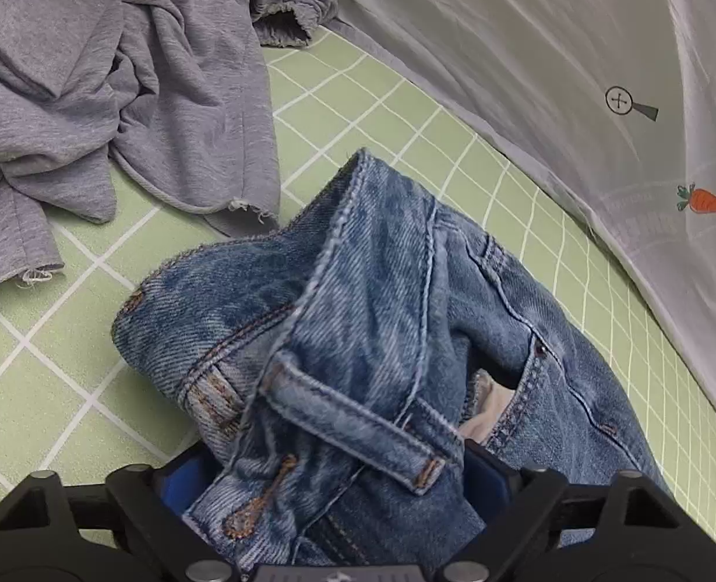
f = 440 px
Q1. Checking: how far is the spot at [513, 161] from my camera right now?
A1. About 37.8 centimeters

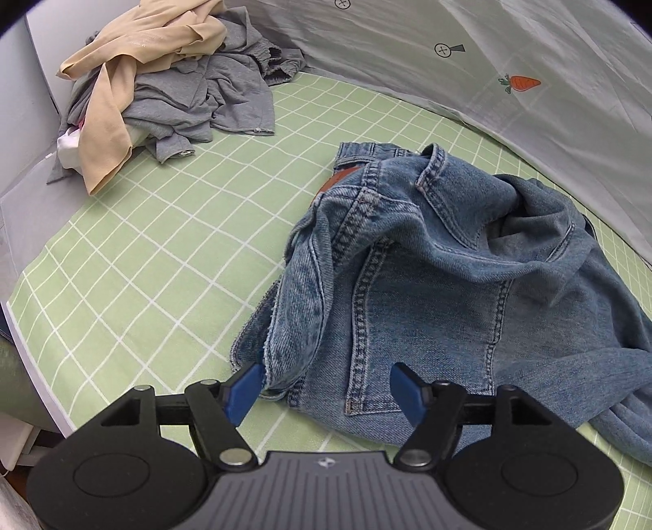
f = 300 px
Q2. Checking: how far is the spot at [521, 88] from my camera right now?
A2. About 33.1 centimeters

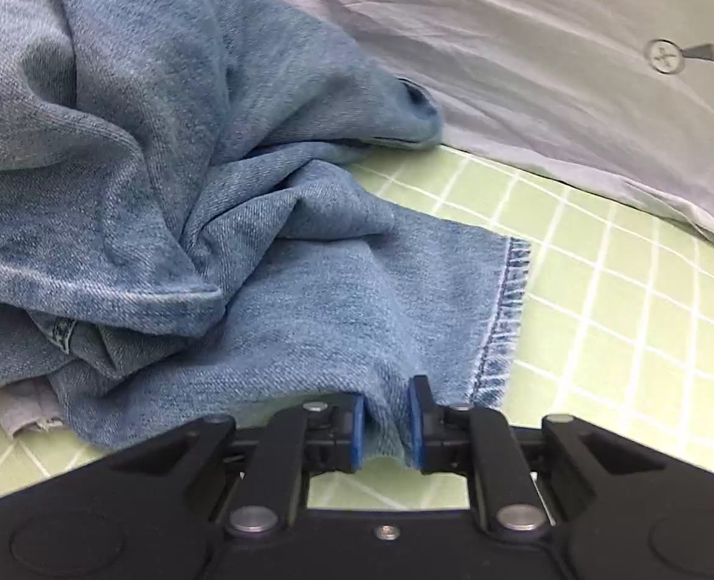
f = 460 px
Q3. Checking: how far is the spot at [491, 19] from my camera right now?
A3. About 27.5 centimeters

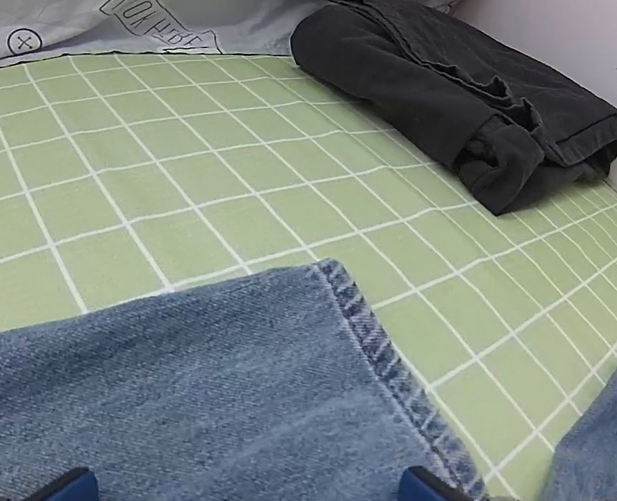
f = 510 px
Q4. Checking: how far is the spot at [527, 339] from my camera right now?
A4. About 26.4 centimeters

